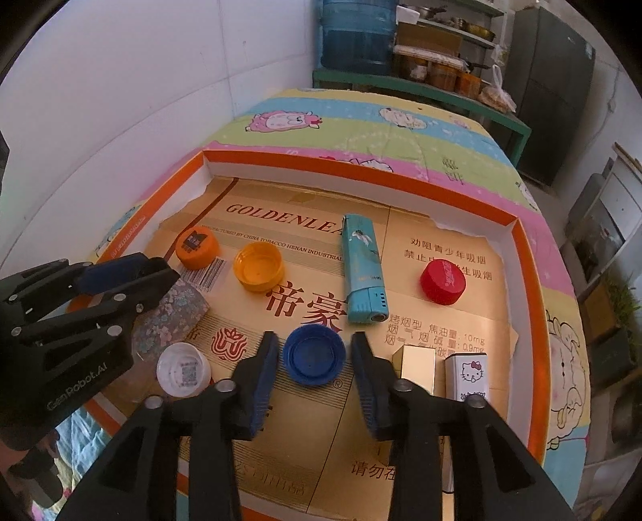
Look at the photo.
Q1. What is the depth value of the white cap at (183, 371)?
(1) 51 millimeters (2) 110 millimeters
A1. 2

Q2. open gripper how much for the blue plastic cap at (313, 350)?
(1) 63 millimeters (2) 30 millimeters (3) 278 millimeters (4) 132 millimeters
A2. 2

